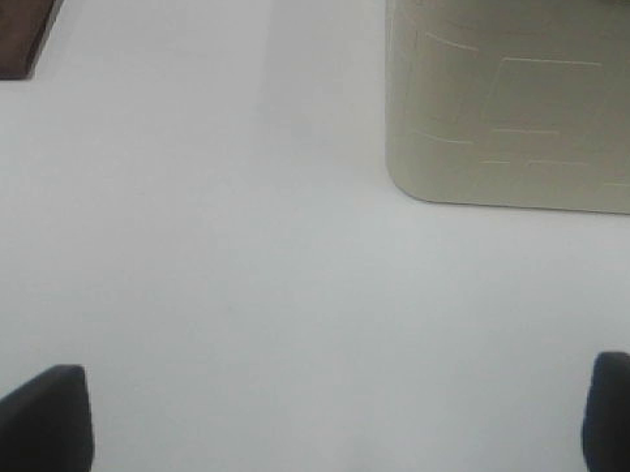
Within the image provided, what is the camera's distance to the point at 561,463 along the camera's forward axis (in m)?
0.333

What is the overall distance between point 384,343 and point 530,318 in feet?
0.289

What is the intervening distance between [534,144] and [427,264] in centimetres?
9.5

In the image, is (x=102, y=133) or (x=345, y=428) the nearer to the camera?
(x=345, y=428)

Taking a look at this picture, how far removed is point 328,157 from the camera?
0.442m

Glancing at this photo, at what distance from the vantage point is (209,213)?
413 millimetres

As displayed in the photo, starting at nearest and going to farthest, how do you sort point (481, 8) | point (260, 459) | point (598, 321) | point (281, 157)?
point (481, 8)
point (260, 459)
point (598, 321)
point (281, 157)

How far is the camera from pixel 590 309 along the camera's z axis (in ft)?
1.256

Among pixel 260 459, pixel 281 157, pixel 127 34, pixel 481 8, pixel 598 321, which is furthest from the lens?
pixel 127 34

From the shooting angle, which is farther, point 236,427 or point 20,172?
point 20,172

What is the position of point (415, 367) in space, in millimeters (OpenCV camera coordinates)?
(56, 73, 360)

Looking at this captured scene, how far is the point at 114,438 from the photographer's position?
33.4cm

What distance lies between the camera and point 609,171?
0.366 m

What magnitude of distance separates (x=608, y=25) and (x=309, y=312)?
21.0cm

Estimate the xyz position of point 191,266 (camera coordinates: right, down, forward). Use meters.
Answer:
(-0.074, 0.018, 0.391)

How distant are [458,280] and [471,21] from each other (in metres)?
0.165

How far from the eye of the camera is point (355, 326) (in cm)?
37.2

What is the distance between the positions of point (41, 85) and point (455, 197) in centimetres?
30.0

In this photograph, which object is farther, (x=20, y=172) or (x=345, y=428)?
(x=20, y=172)

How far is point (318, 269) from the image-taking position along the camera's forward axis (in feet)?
1.289

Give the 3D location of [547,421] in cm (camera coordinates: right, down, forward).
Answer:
(12.3, 9.9, 34.5)

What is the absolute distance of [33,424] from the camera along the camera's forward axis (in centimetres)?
9.9

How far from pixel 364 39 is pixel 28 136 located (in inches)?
10.02
